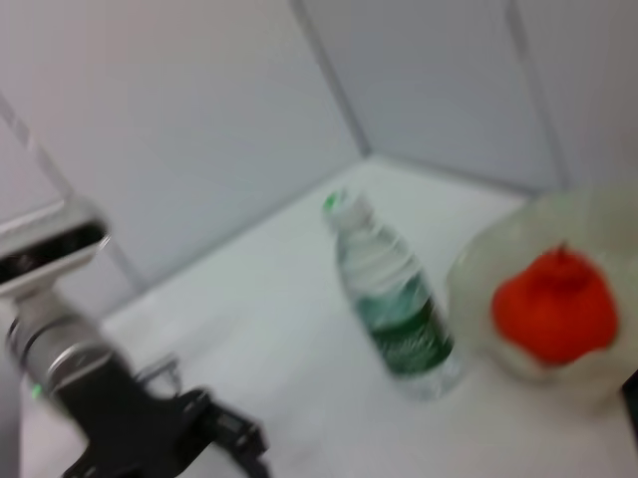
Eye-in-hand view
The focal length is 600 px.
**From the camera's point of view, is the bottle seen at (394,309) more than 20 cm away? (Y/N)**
Y

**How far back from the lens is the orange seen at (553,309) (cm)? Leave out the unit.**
42.8

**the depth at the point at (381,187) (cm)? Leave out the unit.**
79.5

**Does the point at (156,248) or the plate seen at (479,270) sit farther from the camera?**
point at (156,248)

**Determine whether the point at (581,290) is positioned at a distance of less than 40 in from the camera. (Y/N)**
Y

